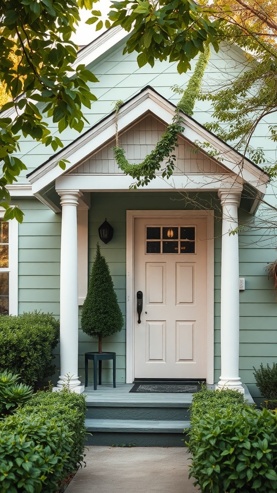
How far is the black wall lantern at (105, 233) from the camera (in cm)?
721.1
